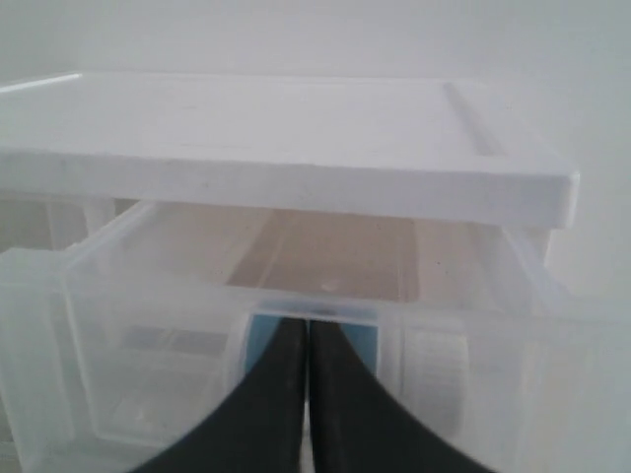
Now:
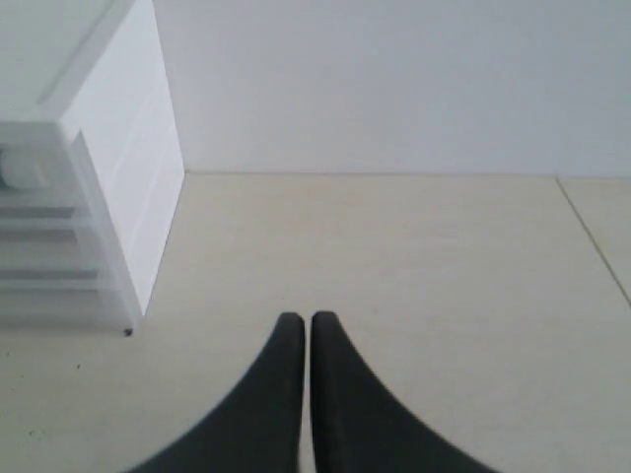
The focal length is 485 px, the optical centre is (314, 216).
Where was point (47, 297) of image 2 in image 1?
out of view
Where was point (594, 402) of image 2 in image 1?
out of view
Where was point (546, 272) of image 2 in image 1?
out of view
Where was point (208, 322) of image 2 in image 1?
out of view
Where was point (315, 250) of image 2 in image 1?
out of view
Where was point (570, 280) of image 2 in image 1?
out of view
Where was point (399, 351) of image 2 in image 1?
out of view
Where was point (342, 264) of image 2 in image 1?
out of view
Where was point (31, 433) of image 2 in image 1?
out of view
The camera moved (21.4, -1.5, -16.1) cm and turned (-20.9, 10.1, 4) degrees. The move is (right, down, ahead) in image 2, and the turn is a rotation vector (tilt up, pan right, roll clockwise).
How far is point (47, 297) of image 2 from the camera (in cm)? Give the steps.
Match in image 1: out of view, so can't triangulate
Depth by eye: about 45.6 cm
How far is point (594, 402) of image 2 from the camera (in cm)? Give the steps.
Match in image 1: out of view, so can't triangulate
Depth by eye: about 43.9 cm
